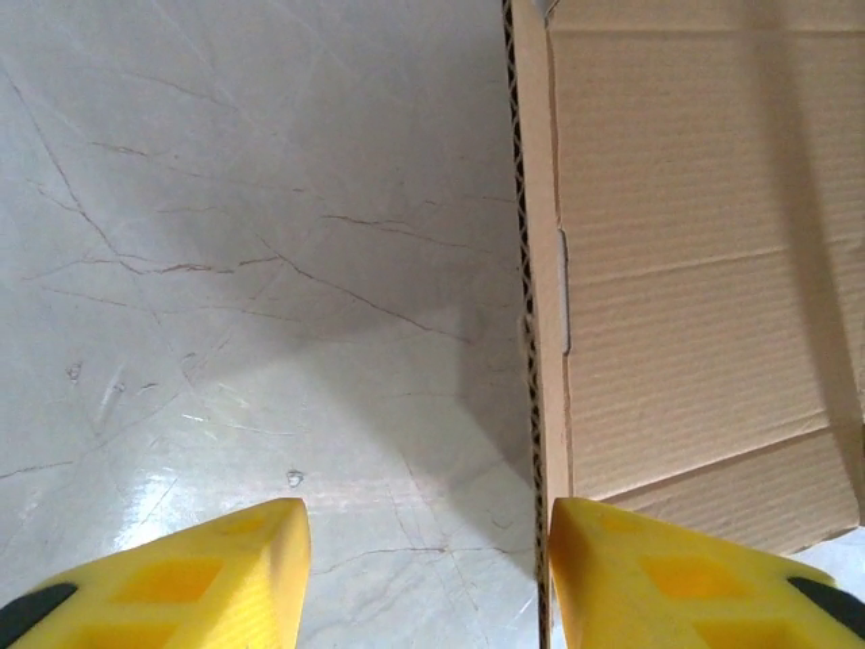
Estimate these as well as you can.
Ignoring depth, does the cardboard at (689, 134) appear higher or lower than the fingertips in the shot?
Higher.

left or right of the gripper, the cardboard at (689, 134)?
Right.

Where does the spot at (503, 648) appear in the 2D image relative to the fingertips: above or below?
Below.

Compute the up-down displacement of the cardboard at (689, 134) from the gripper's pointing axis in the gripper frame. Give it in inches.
2.1 inches up.

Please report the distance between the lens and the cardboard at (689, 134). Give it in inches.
6.6 inches.

